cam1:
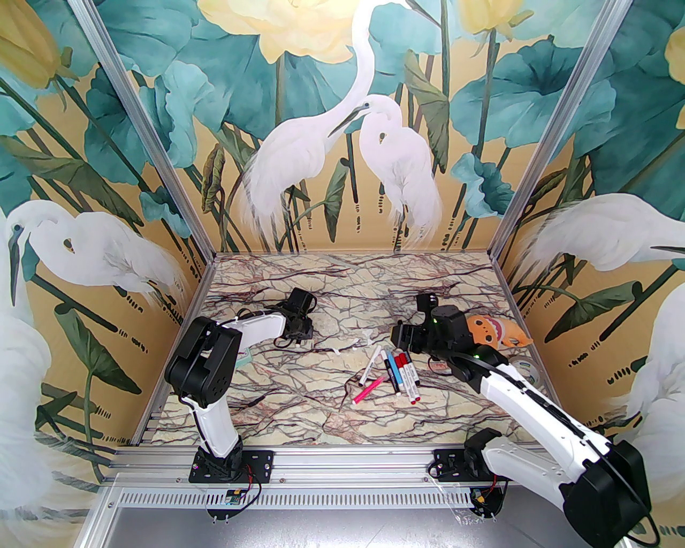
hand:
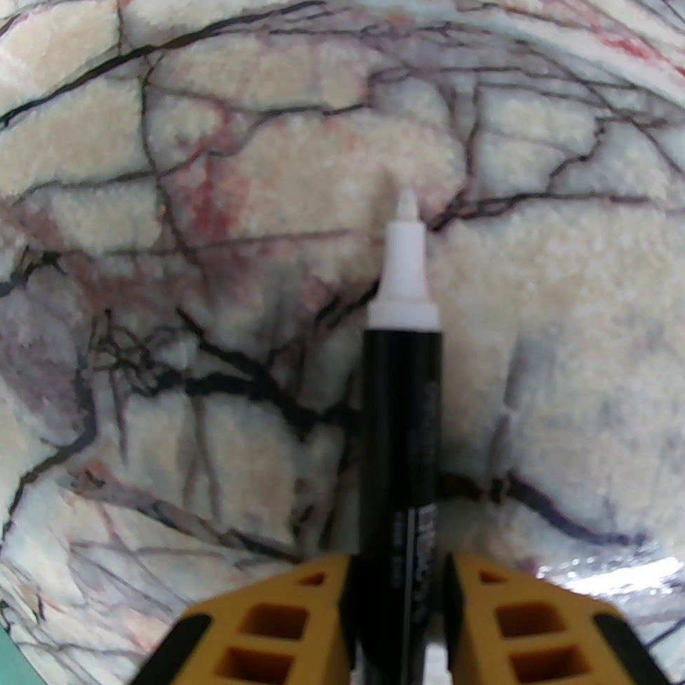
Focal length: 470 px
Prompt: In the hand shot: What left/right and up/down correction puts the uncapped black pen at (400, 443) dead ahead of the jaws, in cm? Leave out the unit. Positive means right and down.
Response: [0.5, -3.1]

